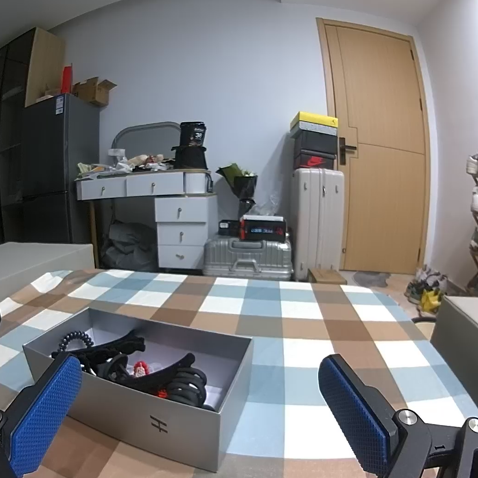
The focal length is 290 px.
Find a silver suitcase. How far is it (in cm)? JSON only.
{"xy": [228, 257], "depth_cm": 149.9}
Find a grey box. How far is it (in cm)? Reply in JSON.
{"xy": [184, 433], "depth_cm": 16.1}
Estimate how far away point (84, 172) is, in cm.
191.1
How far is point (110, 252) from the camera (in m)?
2.014
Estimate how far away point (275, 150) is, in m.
1.911
